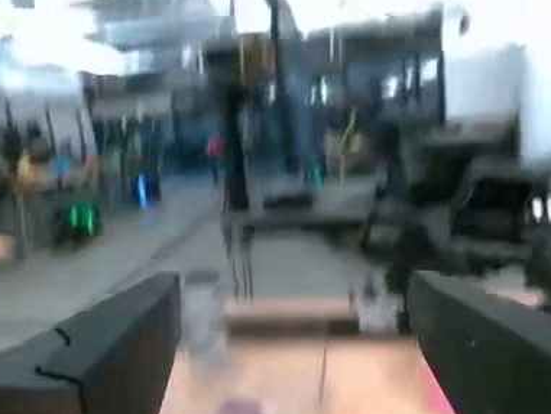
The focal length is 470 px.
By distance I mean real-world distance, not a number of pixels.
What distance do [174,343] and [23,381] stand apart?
0.046m

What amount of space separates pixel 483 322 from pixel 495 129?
1.256 feet

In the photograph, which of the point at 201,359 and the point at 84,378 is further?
the point at 201,359

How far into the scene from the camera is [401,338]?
733 mm

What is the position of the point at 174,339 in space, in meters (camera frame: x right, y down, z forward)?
(-0.022, 0.028, 0.098)

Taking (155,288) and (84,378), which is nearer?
(84,378)

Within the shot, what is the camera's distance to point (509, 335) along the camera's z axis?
74 mm

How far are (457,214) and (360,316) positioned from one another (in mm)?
363

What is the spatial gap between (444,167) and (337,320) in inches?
16.60

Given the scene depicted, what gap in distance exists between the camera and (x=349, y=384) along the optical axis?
2.084ft

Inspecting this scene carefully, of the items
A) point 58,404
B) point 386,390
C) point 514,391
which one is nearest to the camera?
point 58,404

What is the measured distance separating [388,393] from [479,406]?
579 mm

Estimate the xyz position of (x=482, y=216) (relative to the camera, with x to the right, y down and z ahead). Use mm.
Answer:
(171, 8, 405)

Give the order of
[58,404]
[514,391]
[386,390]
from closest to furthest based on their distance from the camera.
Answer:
[58,404], [514,391], [386,390]

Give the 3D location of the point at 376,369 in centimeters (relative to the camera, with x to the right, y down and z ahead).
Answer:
(14.1, 22.9, 66.8)

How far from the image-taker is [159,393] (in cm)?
8.9

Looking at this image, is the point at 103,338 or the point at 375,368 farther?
the point at 375,368

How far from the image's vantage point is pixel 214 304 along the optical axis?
0.624 m

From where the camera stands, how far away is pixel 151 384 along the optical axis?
0.083 meters

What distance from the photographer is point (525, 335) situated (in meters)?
0.071

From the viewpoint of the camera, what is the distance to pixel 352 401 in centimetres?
59.8

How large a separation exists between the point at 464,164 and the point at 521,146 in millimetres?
45

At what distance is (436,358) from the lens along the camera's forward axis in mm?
95
